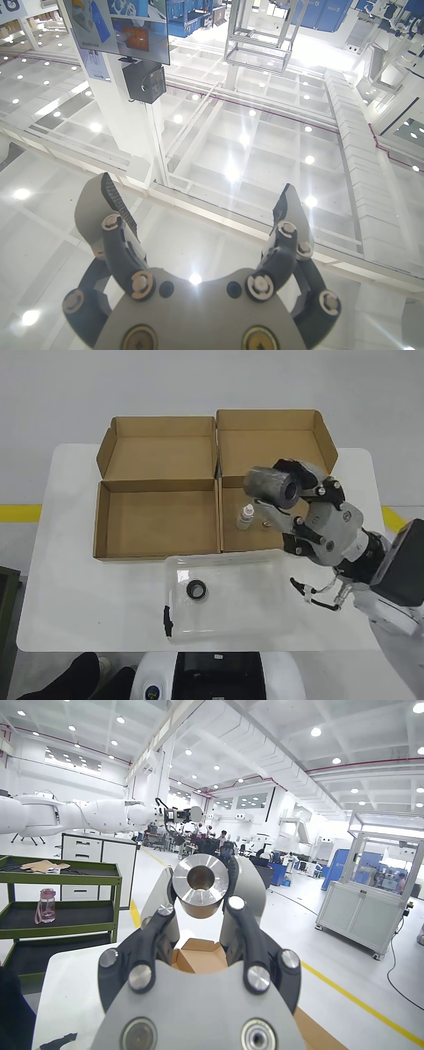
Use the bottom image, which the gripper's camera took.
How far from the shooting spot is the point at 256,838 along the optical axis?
161.24 inches

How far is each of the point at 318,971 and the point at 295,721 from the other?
4.408 metres

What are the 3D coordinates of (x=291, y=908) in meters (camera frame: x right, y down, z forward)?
(1.649, 0.774, 3.021)

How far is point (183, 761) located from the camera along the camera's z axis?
581.8cm

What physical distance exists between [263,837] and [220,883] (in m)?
4.100

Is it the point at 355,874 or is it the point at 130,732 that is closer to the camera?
the point at 355,874

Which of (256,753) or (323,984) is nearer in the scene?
(323,984)

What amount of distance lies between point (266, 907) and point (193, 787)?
6076 millimetres

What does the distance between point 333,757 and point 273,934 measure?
466.1cm

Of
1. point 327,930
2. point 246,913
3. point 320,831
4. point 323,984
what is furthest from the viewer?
point 320,831

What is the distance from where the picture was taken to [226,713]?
9.628 feet

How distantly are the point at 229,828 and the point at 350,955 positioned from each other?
580.3 cm

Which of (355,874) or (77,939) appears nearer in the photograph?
(77,939)

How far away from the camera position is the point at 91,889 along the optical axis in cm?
184.8

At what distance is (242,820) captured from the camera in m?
6.703

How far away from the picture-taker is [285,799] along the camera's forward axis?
5835 mm

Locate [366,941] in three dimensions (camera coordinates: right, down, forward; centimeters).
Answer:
(206.2, 92.7, 185.1)

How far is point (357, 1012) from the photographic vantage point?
1.078 m

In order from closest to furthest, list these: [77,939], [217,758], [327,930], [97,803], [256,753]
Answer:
1. [97,803]
2. [77,939]
3. [327,930]
4. [256,753]
5. [217,758]

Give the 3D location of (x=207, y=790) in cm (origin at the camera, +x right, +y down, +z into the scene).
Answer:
(3.5, -350.4, 703.2)

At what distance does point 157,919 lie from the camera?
8.3cm

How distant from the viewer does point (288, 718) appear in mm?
2978

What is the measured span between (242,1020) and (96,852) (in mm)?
2073
